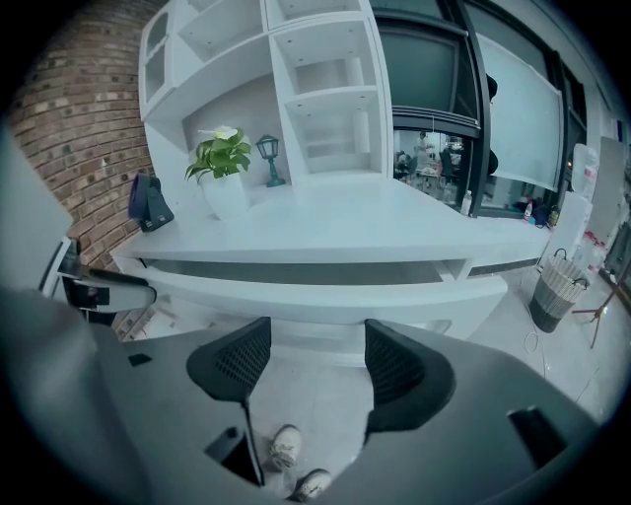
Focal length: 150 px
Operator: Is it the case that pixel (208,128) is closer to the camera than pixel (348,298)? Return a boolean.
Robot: False
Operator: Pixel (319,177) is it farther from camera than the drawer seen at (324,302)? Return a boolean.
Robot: True
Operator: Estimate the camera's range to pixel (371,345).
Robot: 7.5 centimetres.
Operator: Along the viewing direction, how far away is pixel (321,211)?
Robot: 18.7 centimetres.
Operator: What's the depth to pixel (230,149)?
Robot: 16.9 centimetres.
